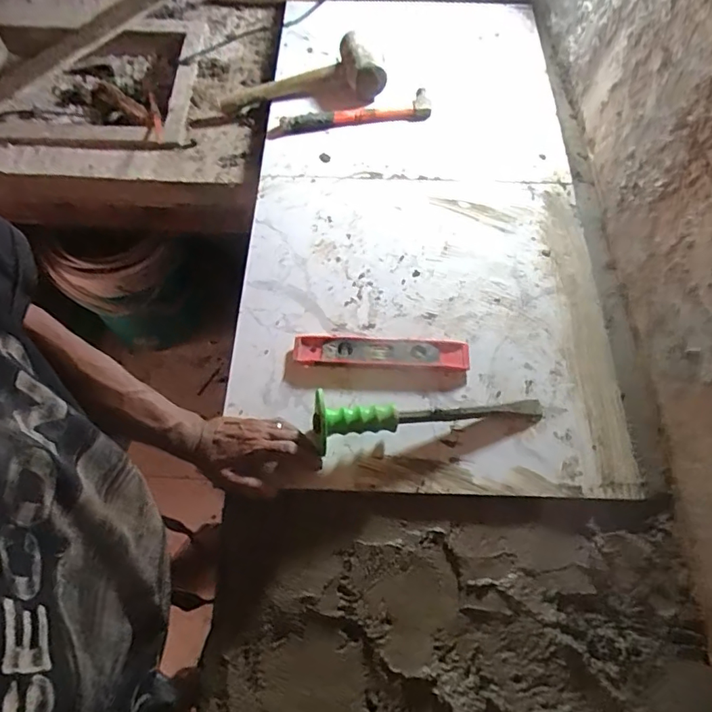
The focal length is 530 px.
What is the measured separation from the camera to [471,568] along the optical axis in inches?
23.20

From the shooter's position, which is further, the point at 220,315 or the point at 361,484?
the point at 220,315

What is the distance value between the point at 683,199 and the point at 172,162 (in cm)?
76.8

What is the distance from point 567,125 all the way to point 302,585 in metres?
0.88

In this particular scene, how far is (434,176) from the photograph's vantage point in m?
0.86

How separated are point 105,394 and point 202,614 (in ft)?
2.86

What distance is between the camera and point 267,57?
41.13 inches

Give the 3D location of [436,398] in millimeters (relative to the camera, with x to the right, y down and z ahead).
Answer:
(102, 53, 675)

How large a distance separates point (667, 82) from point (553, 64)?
409 mm

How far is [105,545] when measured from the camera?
406 mm

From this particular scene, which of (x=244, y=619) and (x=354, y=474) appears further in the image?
(x=354, y=474)

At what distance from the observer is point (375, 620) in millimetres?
567

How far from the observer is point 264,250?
80.2 centimetres

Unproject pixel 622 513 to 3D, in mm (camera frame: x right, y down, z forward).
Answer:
(307, 181, 616)

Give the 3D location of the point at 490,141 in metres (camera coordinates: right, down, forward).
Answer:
(0.228, -0.365, 0.908)

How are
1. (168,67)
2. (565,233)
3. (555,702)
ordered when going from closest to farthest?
(555,702)
(565,233)
(168,67)

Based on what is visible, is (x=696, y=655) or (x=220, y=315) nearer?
(x=696, y=655)

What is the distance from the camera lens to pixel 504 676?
21.29 inches

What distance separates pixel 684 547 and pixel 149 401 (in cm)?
60.6

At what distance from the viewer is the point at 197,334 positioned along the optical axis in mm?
1600

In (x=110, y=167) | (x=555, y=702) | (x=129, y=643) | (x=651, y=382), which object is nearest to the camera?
(x=129, y=643)

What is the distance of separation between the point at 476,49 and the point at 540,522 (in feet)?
2.93

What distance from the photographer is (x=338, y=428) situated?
61.5 cm
